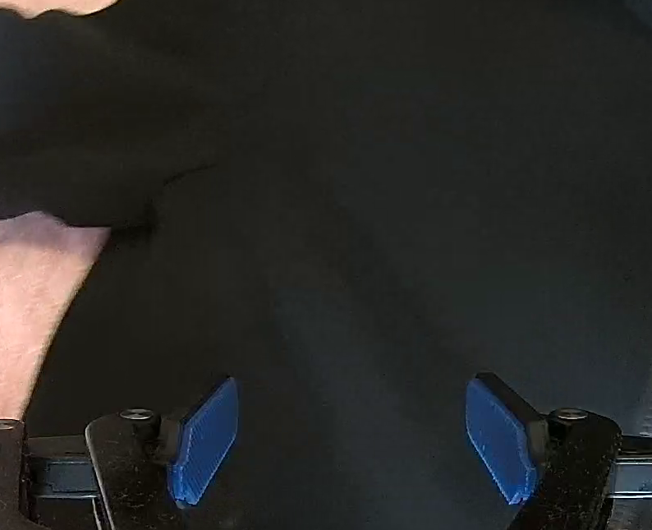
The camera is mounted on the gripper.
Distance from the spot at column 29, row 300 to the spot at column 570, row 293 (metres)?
My estimate is 0.271 m.

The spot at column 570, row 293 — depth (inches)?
Maybe 9.1 in.

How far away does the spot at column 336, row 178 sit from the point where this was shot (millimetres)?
The spot at column 336, row 178 sits about 269 mm away.

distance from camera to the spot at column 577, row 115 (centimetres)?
24.8 cm, roughly.

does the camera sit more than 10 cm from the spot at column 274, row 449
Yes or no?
Yes.

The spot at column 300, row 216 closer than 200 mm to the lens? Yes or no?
No.

